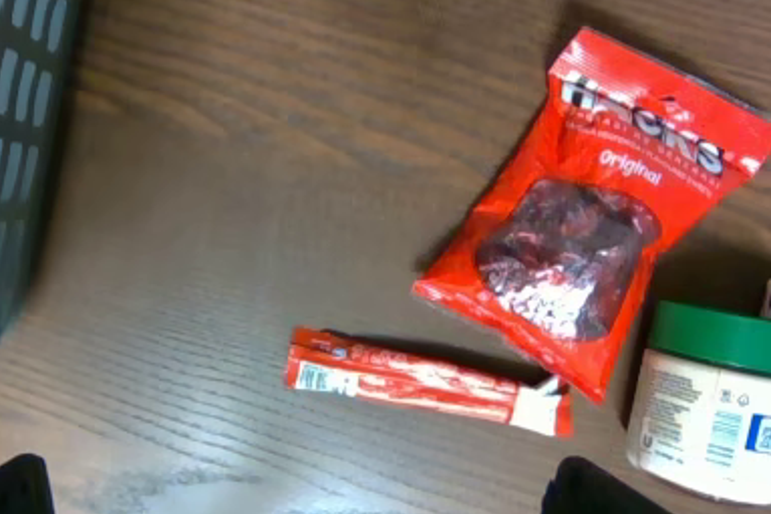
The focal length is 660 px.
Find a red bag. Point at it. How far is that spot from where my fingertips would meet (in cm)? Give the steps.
Where the fingertips would meet: pixel (286, 492), depth ≈ 9.5 cm
Red bag: pixel (643, 146), depth ≈ 31.4 cm
Forward = object depth − fingertip depth = 31.4 − 9.5 = 21.9 cm
Right of the fingertips ≈ 17.0 cm
Down from the fingertips ≈ -8.9 cm
Distance = √(forward² + right² + down²) = √(21.9² + 17.0² + (-8.9)²) = 29.1 cm
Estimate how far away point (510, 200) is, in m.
0.34
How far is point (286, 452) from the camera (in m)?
0.37
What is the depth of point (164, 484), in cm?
37.2
